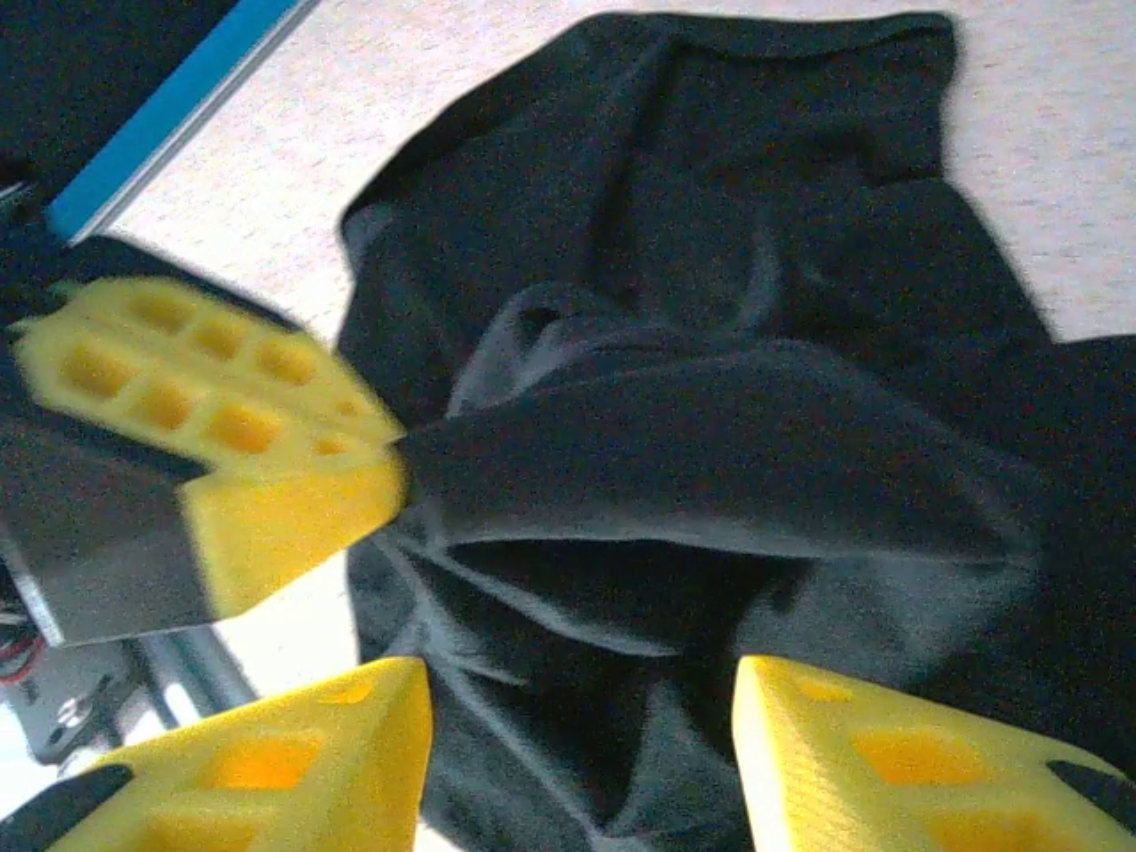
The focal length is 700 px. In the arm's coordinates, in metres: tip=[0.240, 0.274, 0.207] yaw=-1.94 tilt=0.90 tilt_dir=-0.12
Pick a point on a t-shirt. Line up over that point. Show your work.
T-shirt: at (746, 462)
Spot straight below the gripper: (683, 708)
Offset right in the picture ~ 0.024 m
Offset up in the picture ~ 0.036 m
Picture right, in the arm's axes = (cos(yaw), sin(yaw)) = (cos(-1.94), sin(-1.94)) = (-0.361, -0.933)
Picture up, in the arm's axes = (-sin(yaw), cos(yaw)) = (0.933, -0.361)
Move = offset right * picture right + offset up * picture up = 0.024 * (-0.361, -0.933) + 0.036 * (0.933, -0.361) = (0.025, -0.035) m
Goal = tip + move = (0.240, 0.274) + (0.025, -0.035) = (0.265, 0.239) m
Length of the move = sqrt(0.025**2 + (-0.035)**2) = 0.043 m
Lined up to begin with (within 0.02 m)? 0.043 >= 0.02, so no
